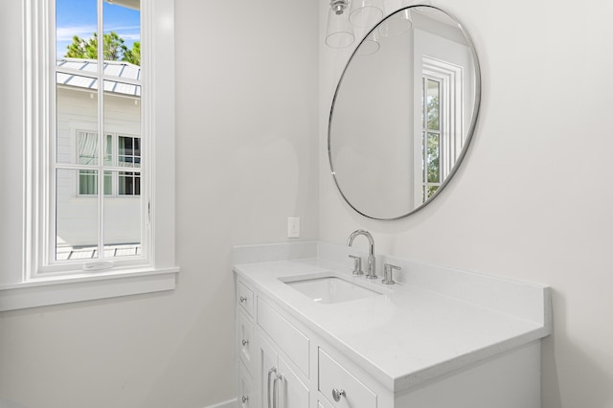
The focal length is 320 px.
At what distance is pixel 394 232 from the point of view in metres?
1.45

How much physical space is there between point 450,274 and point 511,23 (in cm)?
87

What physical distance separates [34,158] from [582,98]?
2016mm

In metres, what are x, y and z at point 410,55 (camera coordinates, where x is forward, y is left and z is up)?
(1.35, -0.44, 0.64)

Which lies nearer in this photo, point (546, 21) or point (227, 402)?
point (546, 21)

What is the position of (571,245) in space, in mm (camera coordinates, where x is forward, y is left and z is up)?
(882, -739, -116)

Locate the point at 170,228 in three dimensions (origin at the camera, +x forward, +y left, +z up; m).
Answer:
(1.60, 0.69, -0.12)

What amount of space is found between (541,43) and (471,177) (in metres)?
0.44

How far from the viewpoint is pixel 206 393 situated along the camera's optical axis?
1.69m

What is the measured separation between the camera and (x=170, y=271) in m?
1.59

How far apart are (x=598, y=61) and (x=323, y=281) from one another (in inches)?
50.5

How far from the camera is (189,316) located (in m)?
1.66

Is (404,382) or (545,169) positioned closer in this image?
(404,382)

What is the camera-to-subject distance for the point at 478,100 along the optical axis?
1.10 metres

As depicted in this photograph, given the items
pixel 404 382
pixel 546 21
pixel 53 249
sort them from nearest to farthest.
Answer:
1. pixel 404 382
2. pixel 546 21
3. pixel 53 249

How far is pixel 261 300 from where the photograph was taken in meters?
1.39

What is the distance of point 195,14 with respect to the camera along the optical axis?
5.47ft

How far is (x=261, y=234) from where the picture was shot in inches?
72.5

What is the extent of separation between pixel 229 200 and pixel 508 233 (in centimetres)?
131

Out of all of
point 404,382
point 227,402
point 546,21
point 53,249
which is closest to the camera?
point 404,382

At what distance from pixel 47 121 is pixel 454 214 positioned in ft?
5.92

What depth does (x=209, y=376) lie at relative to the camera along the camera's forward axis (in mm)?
1698

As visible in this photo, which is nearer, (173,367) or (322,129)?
(173,367)
